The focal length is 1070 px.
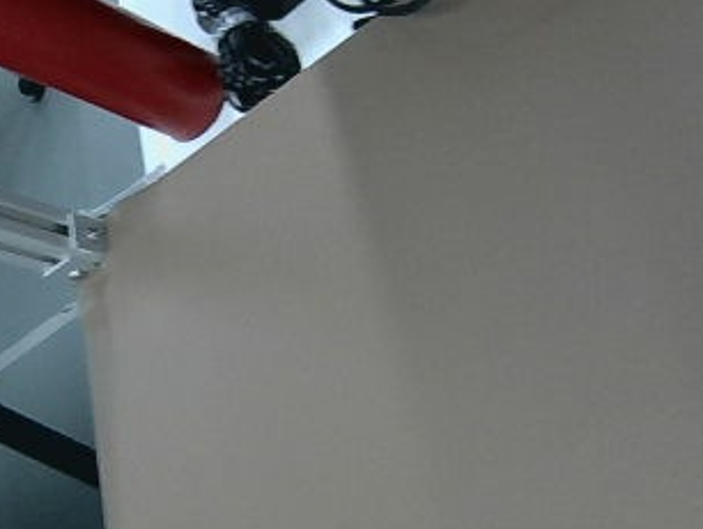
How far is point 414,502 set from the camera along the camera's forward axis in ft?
1.718

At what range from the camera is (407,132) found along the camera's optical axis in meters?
0.582

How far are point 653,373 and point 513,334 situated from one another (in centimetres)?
7.0

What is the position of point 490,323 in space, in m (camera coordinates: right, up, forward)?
(0.065, -0.028, 0.518)

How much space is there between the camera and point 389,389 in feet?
1.801

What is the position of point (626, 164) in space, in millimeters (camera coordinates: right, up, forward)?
(120, 44, 494)

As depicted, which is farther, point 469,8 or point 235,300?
point 235,300

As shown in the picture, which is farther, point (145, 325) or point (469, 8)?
point (145, 325)

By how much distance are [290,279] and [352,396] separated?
0.286 ft

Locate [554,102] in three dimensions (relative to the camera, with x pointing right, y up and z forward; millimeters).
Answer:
(95, 76, 526)

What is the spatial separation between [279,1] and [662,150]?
29.7cm

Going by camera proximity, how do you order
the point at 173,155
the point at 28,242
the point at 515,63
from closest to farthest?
the point at 515,63 < the point at 28,242 < the point at 173,155

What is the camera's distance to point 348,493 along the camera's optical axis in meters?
0.552

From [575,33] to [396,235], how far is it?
131 mm

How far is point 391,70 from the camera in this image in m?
0.600

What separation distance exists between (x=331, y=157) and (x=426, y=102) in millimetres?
67

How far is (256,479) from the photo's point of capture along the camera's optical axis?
0.598m

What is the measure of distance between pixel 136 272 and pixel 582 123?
1.113ft

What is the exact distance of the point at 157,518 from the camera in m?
0.648

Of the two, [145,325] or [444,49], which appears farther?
[145,325]

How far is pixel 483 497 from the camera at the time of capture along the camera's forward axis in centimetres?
49.9

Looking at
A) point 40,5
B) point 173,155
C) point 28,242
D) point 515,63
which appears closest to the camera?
point 515,63

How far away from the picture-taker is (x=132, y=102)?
28.02 inches
